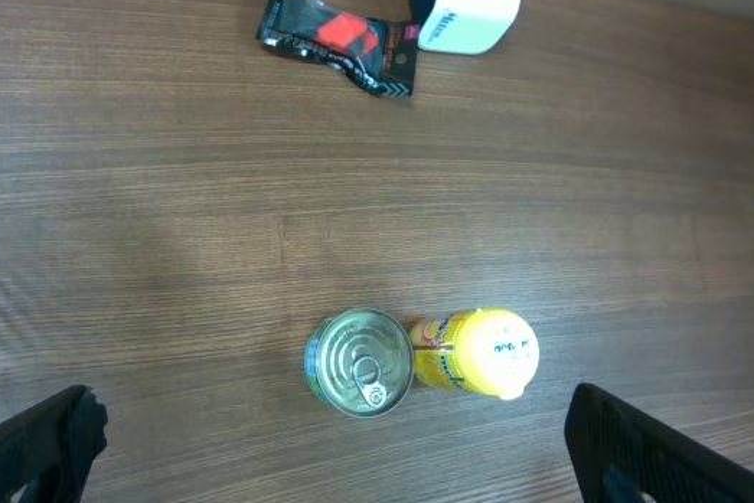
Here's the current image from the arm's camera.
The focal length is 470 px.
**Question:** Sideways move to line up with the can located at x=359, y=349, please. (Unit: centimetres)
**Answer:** Right 1.8 cm.

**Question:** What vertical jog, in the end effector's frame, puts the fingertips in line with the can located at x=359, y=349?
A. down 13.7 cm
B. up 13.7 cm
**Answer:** A

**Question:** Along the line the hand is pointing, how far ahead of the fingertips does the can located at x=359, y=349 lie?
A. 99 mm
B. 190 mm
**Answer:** B

